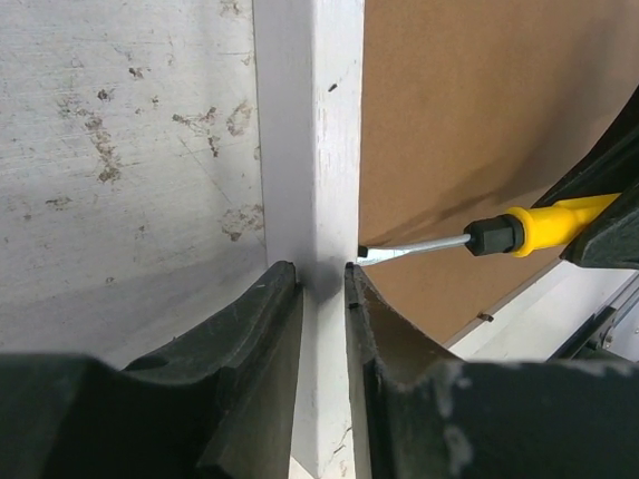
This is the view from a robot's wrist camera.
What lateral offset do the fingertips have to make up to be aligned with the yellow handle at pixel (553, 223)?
Right 89 mm.
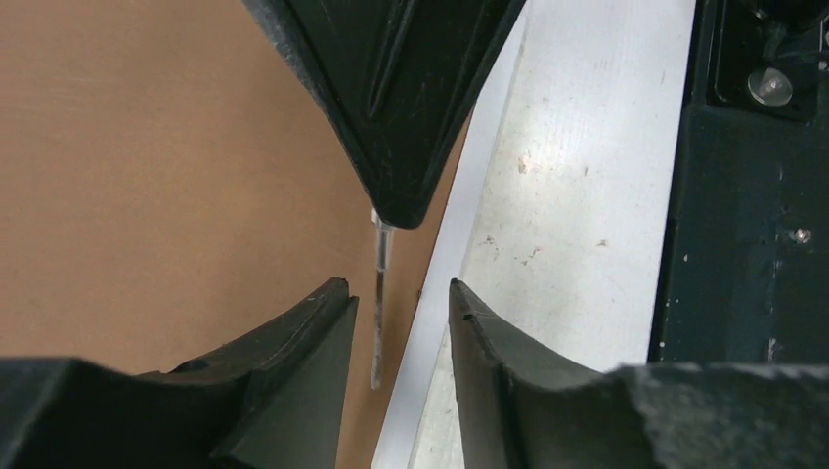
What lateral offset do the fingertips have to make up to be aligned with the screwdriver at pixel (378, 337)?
Left 13 mm.
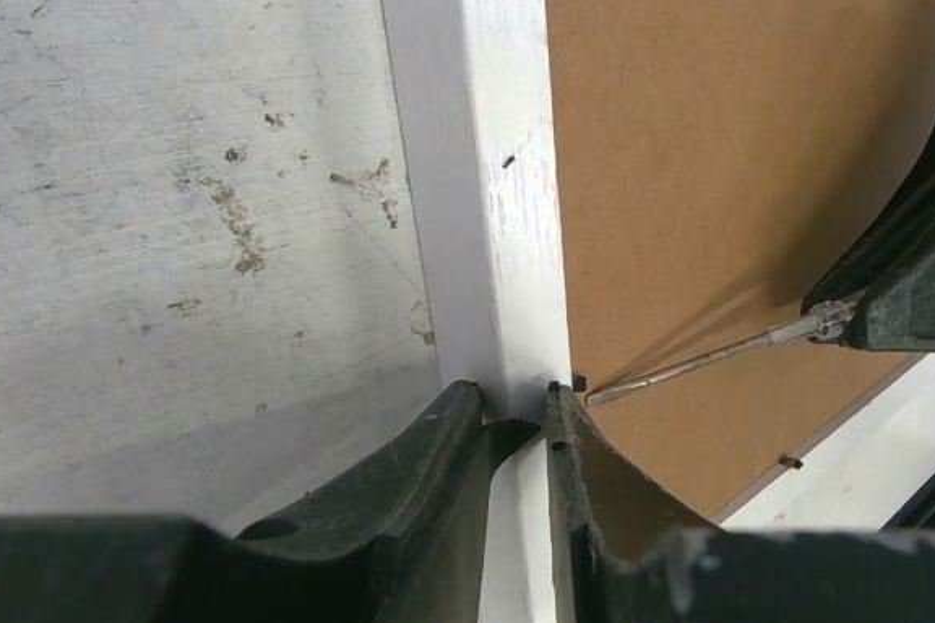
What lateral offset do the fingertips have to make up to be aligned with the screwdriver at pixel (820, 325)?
Right 82 mm.
